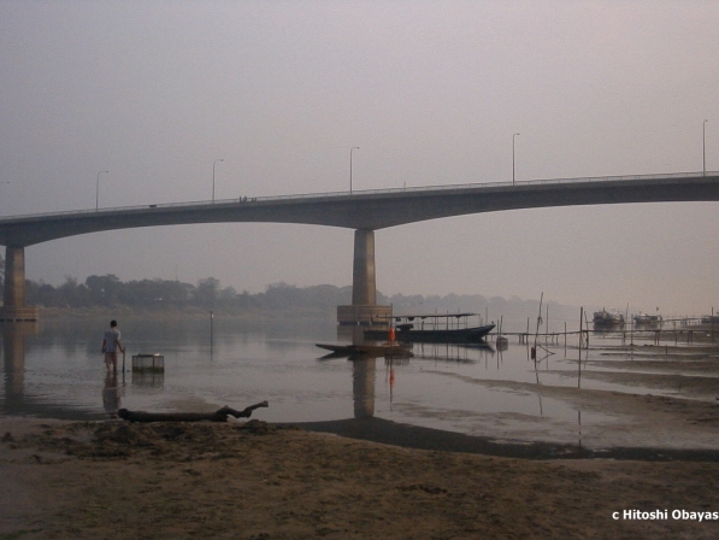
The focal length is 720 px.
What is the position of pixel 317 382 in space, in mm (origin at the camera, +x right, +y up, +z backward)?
(-1439, -3847, -24468)

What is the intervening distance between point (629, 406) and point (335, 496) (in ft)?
38.9

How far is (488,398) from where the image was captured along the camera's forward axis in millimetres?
20451

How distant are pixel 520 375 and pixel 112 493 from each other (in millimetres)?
21818

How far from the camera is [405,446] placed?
1276cm

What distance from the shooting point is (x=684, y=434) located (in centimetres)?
1402

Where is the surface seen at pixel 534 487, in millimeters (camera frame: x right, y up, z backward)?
(2233, -2779, -9128)

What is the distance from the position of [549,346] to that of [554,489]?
45.0m

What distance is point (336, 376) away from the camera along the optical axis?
87.0ft

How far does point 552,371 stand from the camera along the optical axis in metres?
29.8

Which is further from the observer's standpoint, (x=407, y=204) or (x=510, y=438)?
(x=407, y=204)

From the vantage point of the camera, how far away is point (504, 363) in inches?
1393

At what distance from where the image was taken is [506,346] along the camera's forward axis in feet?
168

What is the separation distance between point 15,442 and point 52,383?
11.7 m

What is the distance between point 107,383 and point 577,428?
14288 millimetres

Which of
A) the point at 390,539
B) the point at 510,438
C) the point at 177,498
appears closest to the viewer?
the point at 390,539

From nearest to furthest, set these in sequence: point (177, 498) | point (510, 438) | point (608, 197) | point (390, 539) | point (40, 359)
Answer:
point (390, 539) → point (177, 498) → point (510, 438) → point (40, 359) → point (608, 197)

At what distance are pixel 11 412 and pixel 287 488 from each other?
33.6 ft

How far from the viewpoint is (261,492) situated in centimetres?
875

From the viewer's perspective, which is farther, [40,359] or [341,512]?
[40,359]

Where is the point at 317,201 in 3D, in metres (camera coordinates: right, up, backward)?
(-4.61, 7.46, -78.48)

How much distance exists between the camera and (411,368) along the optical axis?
31.4 meters

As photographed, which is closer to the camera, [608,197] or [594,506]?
[594,506]
